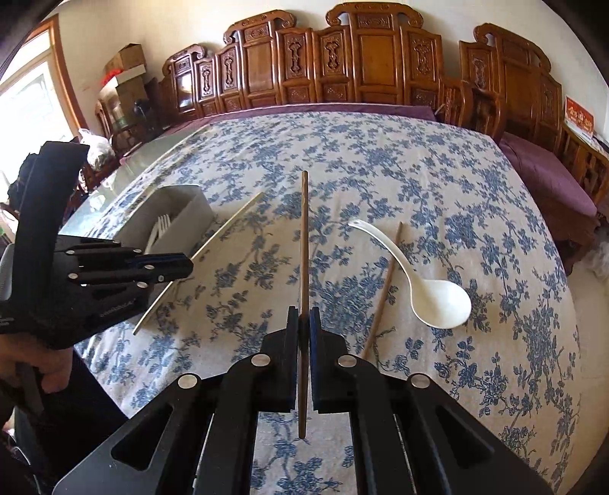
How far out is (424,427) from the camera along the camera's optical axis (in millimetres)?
46

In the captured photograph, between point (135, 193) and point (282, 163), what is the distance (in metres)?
0.403

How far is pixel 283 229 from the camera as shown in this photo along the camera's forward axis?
29.3cm

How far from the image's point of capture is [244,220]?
31.7 centimetres

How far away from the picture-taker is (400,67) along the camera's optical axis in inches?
32.42

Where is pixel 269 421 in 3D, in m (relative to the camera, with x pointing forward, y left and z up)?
(0.154, 0.027, -0.133)

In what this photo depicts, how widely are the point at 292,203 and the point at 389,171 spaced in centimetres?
17.0

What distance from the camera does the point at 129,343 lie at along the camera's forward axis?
0.696ft

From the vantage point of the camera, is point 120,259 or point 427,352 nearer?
point 120,259

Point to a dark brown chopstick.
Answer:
[303, 236]

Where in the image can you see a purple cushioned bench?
[544, 178]

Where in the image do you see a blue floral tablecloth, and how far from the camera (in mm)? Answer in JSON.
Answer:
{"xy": [380, 171], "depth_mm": 351}

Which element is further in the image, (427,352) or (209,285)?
(209,285)

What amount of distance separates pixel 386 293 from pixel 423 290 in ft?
0.121

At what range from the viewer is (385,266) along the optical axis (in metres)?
0.235

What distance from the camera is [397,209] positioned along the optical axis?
0.288 meters

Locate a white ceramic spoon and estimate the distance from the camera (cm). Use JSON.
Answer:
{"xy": [437, 300], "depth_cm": 18.9}

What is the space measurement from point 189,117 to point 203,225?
68.15 inches

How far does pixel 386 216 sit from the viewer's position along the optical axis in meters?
0.283

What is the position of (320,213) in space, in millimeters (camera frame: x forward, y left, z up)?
(303, -23, 57)
